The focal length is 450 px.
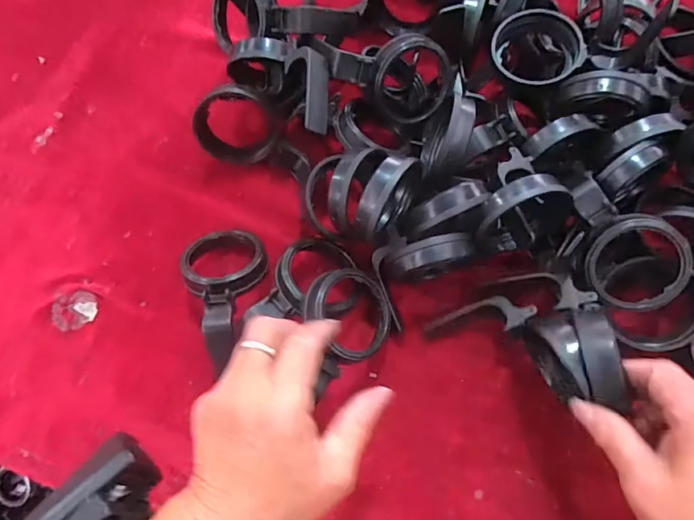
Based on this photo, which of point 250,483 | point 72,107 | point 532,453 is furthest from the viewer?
point 72,107

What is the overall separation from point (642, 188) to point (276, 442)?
0.359 metres

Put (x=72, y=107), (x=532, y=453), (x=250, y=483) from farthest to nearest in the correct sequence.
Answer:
(x=72, y=107) > (x=532, y=453) > (x=250, y=483)

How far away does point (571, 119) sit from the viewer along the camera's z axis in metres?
0.360

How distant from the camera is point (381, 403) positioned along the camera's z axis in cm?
25.6

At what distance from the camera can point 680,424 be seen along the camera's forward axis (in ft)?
0.749

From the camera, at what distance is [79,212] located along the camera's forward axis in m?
0.435

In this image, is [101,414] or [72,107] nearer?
[101,414]

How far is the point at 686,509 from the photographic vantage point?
21.3 cm

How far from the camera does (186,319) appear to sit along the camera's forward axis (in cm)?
39.5

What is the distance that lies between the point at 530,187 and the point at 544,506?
232 millimetres

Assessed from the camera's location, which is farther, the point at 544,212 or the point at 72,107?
the point at 72,107

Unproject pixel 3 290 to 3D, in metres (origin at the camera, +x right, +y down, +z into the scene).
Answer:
(-0.318, 0.029, 0.418)

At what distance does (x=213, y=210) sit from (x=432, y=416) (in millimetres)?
265

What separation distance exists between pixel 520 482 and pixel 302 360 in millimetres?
214

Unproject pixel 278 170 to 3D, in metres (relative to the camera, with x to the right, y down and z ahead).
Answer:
(-0.063, -0.083, 0.418)

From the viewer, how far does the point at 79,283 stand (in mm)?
413

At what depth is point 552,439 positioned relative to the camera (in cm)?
34.4

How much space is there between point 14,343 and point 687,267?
549 millimetres

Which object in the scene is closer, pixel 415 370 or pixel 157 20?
pixel 415 370

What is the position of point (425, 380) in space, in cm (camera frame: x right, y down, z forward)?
(6.4, 9.8, 36.8)

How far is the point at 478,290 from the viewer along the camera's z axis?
1.214 ft
